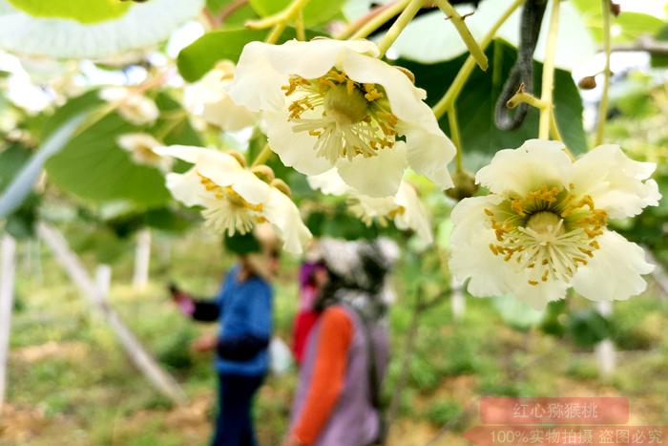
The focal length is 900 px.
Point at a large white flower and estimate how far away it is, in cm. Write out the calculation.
Position in the image: (343, 114)
Opposite edges: (240, 60), (446, 165)
Size in the image = √((446 − 240)² + (165 − 60)²) = 231 px
Actual size ≈ 5.4 cm
Depth = focal length × actual size ÷ size in the image = 900 × 5.4 ÷ 231 = 21.0 cm
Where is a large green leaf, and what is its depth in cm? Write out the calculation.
Position in the image: (486, 102)
Opposite edges: (398, 62), (581, 125)
Size in the image = √((581 − 398)² + (125 − 62)²) = 194 px
Actual size ≈ 5.5 cm
Depth = focal length × actual size ÷ size in the image = 900 × 5.5 ÷ 194 = 25.5 cm
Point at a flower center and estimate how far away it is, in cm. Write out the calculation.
Position in the image: (547, 232)
Opposite edges: (495, 233), (602, 231)
Size in the image = √((602 − 495)² + (233 − 231)²) = 107 px
Actual size ≈ 2.7 cm
Depth = focal length × actual size ÷ size in the image = 900 × 2.7 ÷ 107 = 22.7 cm
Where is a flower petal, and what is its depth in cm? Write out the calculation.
Position in the image: (284, 64)
Opposite edges: (229, 89), (368, 41)
Size in the image = √((368 − 229)² + (89 − 41)²) = 147 px
Actual size ≈ 3.2 cm
Depth = focal length × actual size ÷ size in the image = 900 × 3.2 ÷ 147 = 19.6 cm
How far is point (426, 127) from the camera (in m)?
0.195
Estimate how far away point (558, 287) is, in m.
0.225
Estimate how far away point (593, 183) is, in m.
0.214
